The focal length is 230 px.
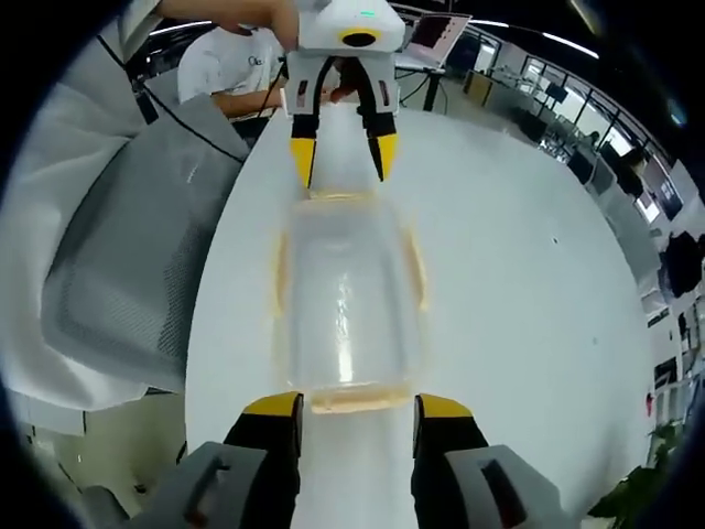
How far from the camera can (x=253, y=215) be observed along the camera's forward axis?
0.289 m

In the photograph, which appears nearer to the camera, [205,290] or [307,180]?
[307,180]

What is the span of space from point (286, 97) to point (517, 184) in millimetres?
498

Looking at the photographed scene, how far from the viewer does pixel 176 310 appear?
21.9 centimetres

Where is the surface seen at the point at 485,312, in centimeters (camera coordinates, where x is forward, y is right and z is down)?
(24.5, 15.7, 3.6)

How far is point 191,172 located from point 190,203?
52 millimetres

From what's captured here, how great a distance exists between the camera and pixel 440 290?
255 mm

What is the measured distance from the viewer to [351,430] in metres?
0.181

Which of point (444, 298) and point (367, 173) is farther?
point (367, 173)

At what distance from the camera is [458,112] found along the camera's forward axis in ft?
8.477

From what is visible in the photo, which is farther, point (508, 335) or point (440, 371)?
point (508, 335)

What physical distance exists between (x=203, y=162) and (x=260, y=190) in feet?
0.397

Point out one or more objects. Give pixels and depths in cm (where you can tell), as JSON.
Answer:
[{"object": "white shirt", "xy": [237, 66]}, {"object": "container", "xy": [348, 309], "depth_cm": 23.7}, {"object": "laptop", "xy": [435, 34]}]

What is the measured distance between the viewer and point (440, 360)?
216mm

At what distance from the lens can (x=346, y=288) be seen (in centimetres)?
24.7

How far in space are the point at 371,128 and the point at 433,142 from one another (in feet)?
1.125

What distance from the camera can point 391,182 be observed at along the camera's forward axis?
13.29 inches

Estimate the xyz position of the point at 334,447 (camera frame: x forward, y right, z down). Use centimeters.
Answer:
(17.1, -1.8, 15.0)
